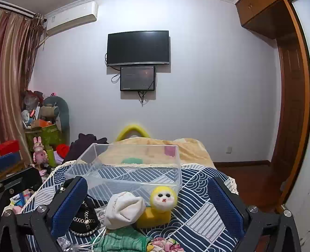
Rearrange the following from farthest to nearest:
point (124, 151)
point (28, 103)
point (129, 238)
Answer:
1. point (28, 103)
2. point (124, 151)
3. point (129, 238)

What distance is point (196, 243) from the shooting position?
0.596ft

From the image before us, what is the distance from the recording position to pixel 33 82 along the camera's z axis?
1.599 meters

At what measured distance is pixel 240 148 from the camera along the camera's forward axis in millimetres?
1753

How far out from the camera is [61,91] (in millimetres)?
1640

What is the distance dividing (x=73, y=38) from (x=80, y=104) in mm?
982

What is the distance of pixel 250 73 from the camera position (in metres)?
1.533

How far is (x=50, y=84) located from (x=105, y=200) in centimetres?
207.7

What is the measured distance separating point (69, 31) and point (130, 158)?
84.34 inches

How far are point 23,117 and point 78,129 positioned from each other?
855 mm

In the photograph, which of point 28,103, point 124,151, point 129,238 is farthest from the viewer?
point 28,103

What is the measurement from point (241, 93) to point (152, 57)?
47.30 inches

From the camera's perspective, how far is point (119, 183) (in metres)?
0.253

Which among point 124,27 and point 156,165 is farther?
point 124,27

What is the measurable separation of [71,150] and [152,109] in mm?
1049

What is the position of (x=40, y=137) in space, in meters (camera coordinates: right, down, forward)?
(-0.964, 0.077, 0.926)

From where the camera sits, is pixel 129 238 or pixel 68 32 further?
pixel 68 32

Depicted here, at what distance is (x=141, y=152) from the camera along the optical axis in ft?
1.328

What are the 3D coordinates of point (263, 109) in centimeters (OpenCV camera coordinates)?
(155.0, -27.0, 162.1)

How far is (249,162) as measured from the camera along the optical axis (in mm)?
1783

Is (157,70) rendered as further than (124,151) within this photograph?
Yes

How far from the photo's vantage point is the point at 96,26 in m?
1.464

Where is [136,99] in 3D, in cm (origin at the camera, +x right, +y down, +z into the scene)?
(-21.6, -31.6, 166.1)
